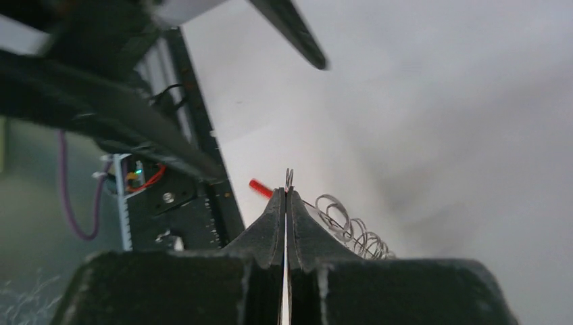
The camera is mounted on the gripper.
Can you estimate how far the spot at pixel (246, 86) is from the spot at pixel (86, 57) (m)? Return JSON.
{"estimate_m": 0.323}
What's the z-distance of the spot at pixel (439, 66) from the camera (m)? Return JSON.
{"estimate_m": 0.379}
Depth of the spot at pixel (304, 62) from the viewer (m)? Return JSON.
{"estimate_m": 0.435}
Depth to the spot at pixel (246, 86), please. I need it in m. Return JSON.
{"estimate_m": 0.446}
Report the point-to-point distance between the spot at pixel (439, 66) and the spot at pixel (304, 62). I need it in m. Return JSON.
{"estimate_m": 0.185}
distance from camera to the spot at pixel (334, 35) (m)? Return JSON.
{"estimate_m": 0.442}
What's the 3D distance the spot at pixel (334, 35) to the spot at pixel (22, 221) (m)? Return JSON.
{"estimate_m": 0.558}
